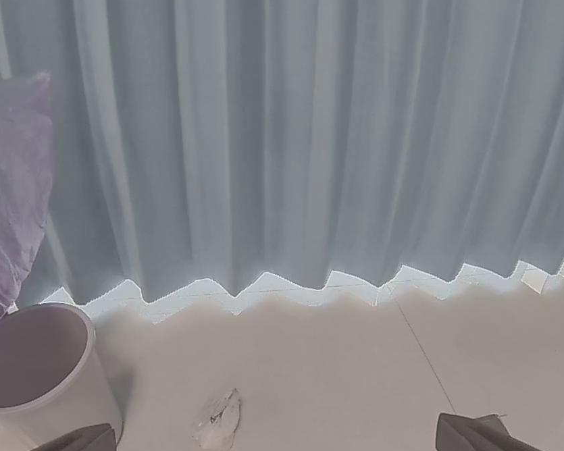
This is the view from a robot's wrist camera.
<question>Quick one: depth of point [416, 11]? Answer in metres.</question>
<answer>Its depth is about 0.593 metres.</answer>
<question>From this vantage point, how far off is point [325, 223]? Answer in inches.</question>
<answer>Point [325, 223] sits about 31.2 inches away.</answer>
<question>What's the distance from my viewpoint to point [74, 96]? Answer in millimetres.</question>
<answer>I'd say 660 millimetres.</answer>
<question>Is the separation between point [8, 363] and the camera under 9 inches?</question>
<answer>no</answer>
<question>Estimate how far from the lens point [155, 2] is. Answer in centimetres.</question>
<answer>Roughly 58.7 centimetres from the viewpoint.</answer>
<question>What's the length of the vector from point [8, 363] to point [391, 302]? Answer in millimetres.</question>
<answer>Roughly 861 millimetres in a straight line.</answer>
